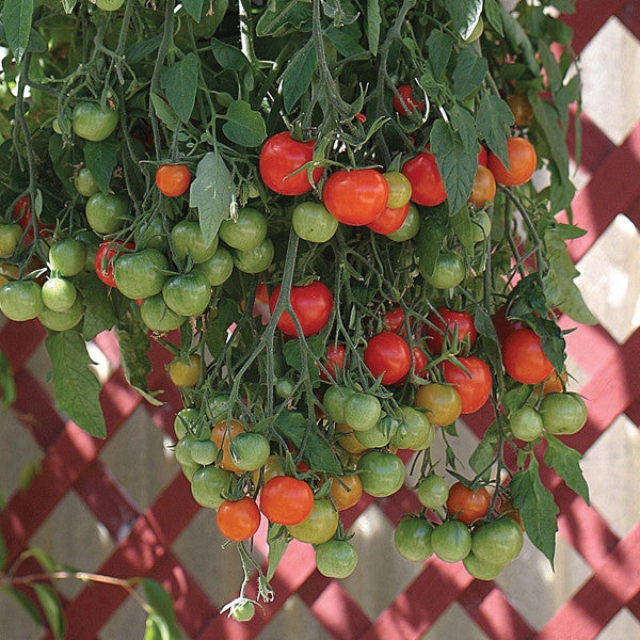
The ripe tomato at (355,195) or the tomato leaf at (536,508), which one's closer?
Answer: the ripe tomato
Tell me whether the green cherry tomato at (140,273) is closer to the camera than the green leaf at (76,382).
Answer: yes
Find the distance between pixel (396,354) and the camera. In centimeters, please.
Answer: 70.1 cm
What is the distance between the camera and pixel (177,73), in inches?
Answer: 26.9 in
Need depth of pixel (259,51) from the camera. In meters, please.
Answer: 0.762 m
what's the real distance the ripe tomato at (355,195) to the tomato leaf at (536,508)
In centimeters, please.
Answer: 22.2 cm
